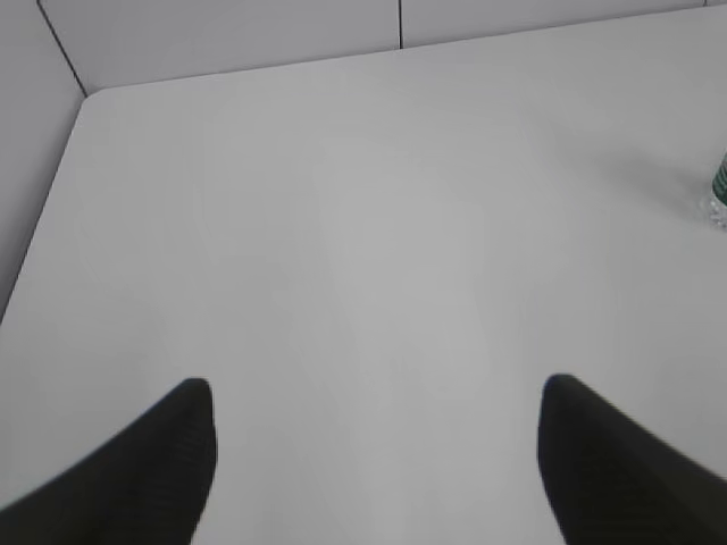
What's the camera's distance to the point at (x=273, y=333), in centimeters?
45.0 centimeters
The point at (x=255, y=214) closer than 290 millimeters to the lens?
No
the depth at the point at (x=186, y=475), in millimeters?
104 millimeters
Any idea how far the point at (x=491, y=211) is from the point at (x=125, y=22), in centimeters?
49.8 centimeters
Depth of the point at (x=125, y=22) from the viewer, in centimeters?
67.9 centimeters
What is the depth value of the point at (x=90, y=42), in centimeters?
69.2 centimeters
